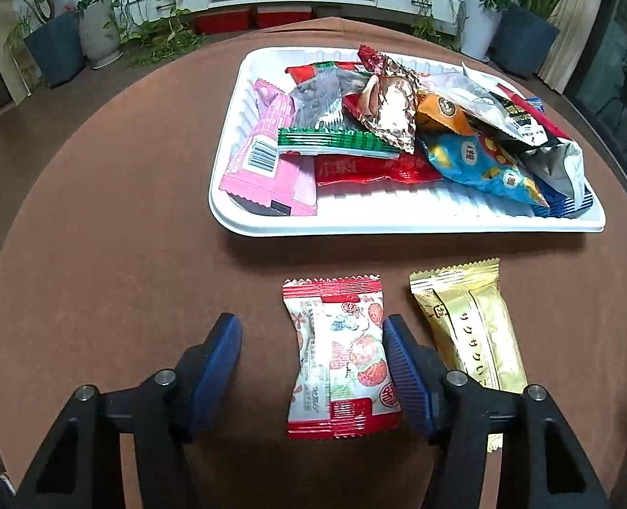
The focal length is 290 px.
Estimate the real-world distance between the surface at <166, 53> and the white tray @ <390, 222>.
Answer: 194 cm
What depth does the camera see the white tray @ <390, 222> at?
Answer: 13 cm
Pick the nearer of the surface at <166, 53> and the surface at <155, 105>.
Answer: The surface at <155, 105>
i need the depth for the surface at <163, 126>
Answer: 19 cm
